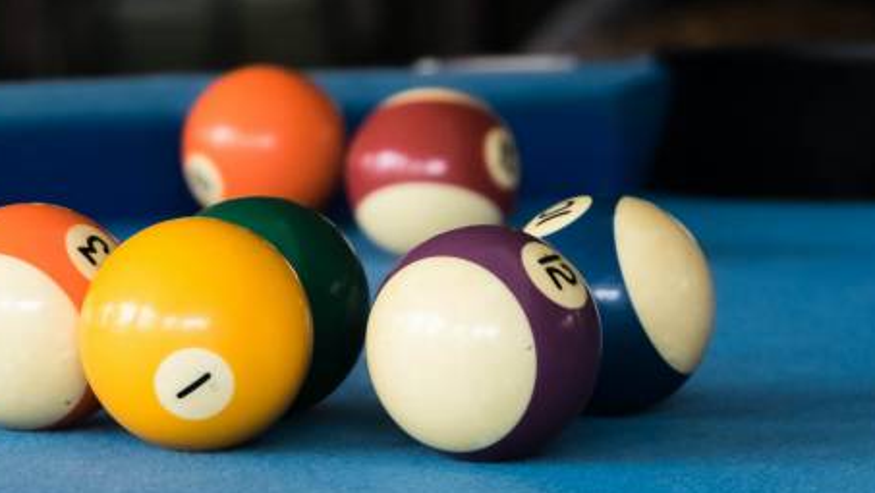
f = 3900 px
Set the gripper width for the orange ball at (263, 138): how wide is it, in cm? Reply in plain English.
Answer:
That'd be about 5.1 cm.
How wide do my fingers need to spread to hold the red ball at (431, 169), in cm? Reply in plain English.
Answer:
About 5.3 cm, judging by the image.
